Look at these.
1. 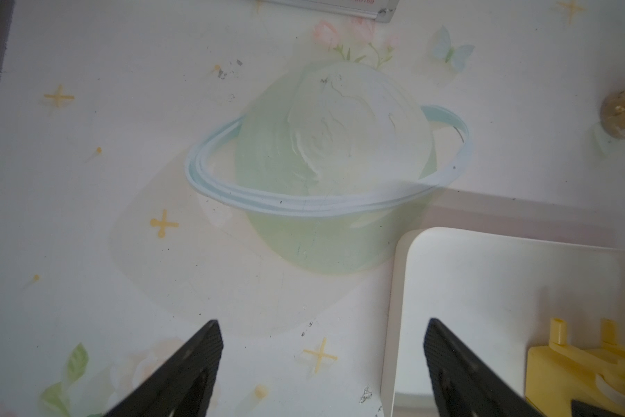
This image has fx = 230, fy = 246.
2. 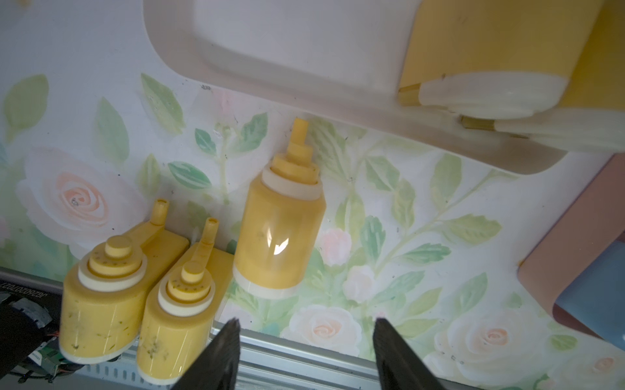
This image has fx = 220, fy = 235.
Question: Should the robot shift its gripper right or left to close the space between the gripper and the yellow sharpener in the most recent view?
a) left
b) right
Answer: a)

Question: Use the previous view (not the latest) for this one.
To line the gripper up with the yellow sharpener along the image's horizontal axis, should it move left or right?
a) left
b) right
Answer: b)

